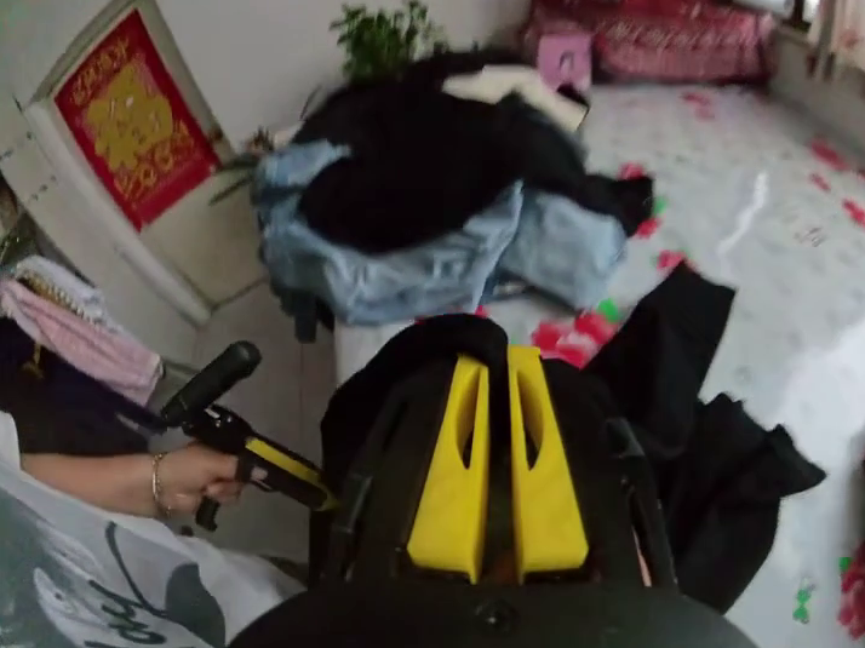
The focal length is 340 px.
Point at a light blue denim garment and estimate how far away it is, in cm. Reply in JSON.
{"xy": [565, 248], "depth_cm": 58.3}
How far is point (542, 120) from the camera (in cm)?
73.7
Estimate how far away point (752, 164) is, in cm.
79.9
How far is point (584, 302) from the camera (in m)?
0.57
